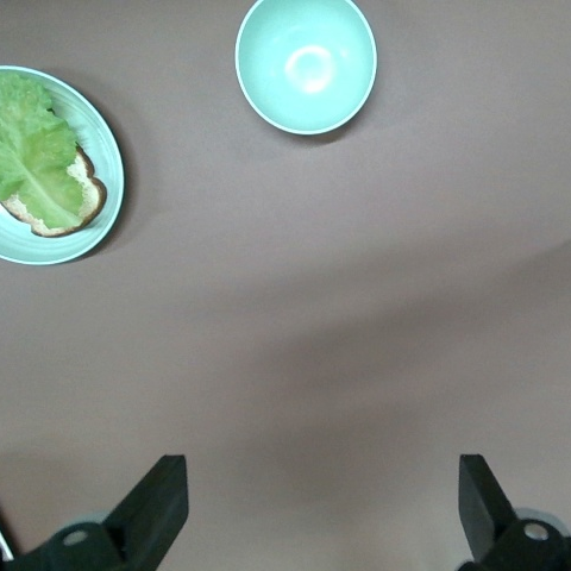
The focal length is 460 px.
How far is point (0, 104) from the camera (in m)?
0.452
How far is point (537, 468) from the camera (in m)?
0.611
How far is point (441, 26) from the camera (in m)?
0.481
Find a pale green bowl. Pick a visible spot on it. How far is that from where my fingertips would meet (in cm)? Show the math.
Where the fingertips would meet: at (324, 465), depth ~ 16.4 cm
Pale green bowl: at (306, 52), depth ~ 47.3 cm
Ahead = object depth - fingertip depth = 47.3 - 16.4 = 30.9 cm
Right of the fingertips ~ -3.8 cm
Down from the fingertips ~ -30.7 cm
Straight-line distance = sqrt(ahead**2 + right**2 + down**2) = sqrt(30.9**2 + (-3.8)**2 + (-30.7)**2) = 43.7 cm
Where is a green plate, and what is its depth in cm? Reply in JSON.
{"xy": [5, 237], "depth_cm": 50.1}
